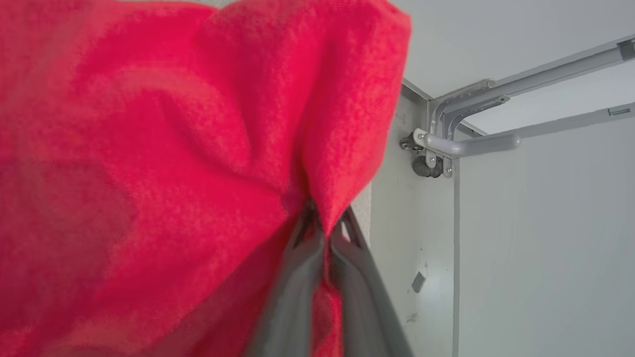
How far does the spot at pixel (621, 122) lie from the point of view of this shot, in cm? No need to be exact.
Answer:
approximately 52 centimeters
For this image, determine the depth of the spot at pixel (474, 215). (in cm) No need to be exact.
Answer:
approximately 73 centimeters
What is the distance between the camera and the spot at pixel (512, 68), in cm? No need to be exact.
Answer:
approximately 63 centimeters
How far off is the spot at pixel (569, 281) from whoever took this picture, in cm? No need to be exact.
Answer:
approximately 55 centimeters
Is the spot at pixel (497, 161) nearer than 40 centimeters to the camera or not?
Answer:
no
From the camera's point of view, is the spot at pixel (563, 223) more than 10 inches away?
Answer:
yes
